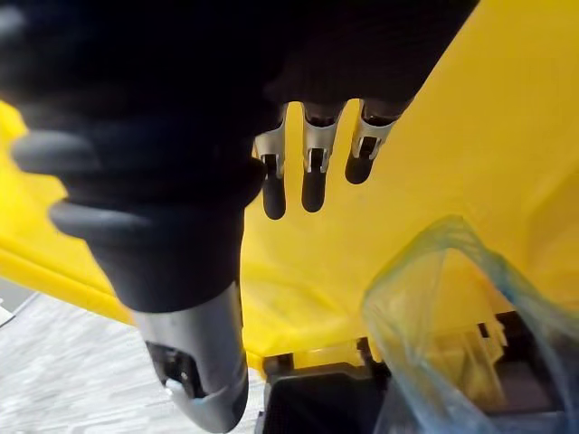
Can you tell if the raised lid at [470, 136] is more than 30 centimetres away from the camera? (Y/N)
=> N
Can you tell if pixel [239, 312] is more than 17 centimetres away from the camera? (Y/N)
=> N
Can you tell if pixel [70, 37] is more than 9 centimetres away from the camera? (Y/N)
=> N
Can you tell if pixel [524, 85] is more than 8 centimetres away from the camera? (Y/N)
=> Y
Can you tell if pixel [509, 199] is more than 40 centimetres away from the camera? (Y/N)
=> N
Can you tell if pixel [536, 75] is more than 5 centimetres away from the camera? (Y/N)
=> Y
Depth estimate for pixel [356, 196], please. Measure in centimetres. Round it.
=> 18 centimetres
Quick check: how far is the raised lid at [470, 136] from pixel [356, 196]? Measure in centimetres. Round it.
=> 7 centimetres
